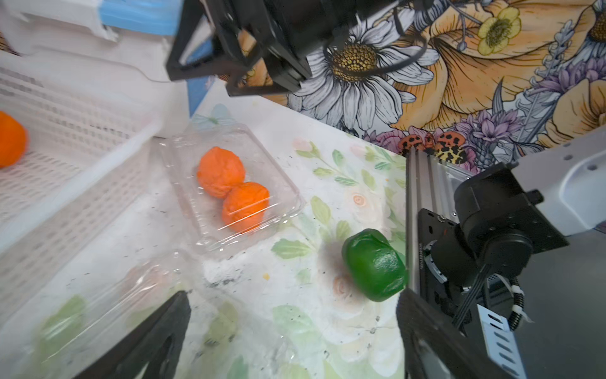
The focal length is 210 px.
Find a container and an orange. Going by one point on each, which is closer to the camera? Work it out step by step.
Container: pixel (184, 149), depth ≈ 34.9 cm
Orange: pixel (222, 171), depth ≈ 28.0 cm
Comparison: 28.0 < 34.9
Closer to the camera: orange
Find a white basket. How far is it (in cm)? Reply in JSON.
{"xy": [76, 179], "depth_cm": 16.3}
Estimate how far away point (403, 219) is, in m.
0.365
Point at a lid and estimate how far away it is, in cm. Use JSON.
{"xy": [146, 16], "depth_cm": 23.9}
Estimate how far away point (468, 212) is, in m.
0.235
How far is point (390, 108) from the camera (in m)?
0.504
